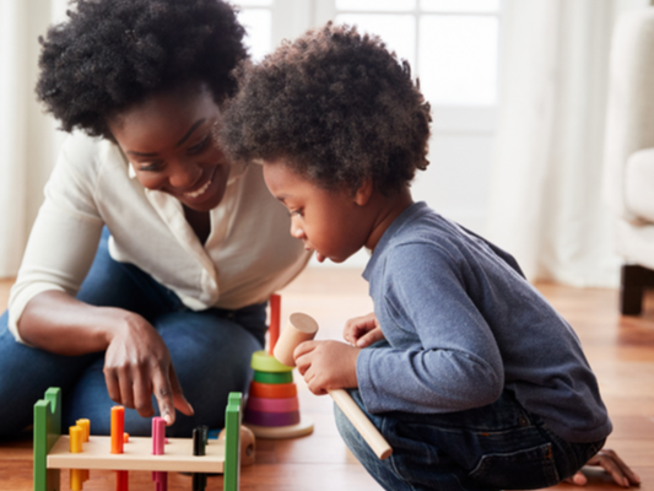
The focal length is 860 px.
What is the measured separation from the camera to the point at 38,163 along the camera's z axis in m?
2.64

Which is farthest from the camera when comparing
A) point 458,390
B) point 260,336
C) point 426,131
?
point 260,336

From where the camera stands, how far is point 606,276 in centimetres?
268

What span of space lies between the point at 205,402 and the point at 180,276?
0.67 feet

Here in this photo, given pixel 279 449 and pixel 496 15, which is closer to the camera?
pixel 279 449

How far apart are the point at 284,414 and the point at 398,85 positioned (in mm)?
620

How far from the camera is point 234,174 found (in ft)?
4.02

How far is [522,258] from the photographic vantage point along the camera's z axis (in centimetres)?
266

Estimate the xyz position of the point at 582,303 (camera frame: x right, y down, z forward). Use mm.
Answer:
(703, 161, 2401)

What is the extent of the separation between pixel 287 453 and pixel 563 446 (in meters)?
0.48

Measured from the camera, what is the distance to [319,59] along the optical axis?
92cm

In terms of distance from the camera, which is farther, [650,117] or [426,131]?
[650,117]

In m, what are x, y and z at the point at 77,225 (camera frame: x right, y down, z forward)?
(-0.36, -0.03, 1.24)

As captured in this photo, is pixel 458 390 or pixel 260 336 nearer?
pixel 458 390

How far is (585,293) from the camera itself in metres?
2.55

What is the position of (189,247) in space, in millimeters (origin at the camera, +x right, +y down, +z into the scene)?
(-200, 3, 1254)

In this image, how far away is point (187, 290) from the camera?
1.38m

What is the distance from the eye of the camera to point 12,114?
2.47 meters

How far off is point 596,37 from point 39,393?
2090 mm

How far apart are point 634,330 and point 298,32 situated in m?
1.45

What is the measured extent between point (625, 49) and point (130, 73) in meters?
1.49

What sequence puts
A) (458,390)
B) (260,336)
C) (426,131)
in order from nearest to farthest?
(458,390)
(426,131)
(260,336)

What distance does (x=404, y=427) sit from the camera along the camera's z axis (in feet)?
3.03
